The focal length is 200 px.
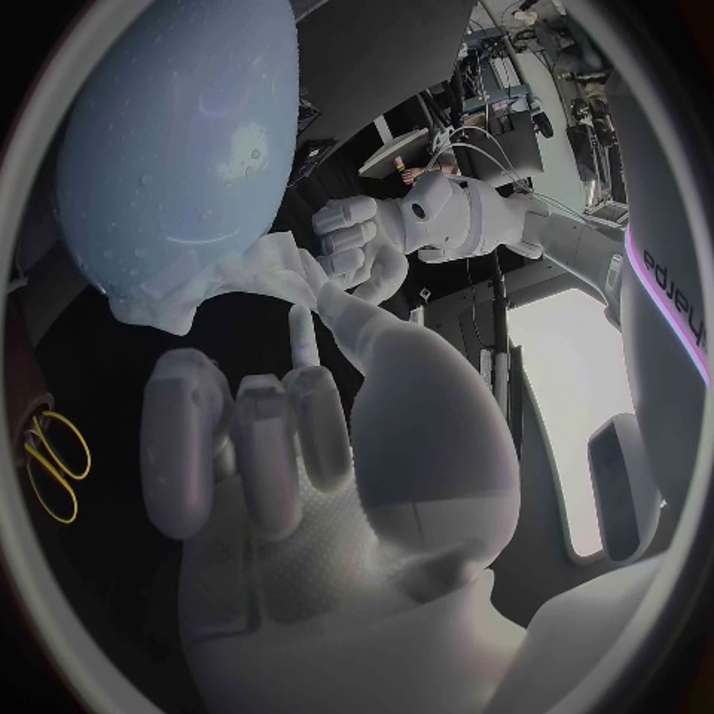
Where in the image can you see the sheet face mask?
(225,284)

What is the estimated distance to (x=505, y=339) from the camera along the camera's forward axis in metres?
0.492

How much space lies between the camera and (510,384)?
1.482 feet
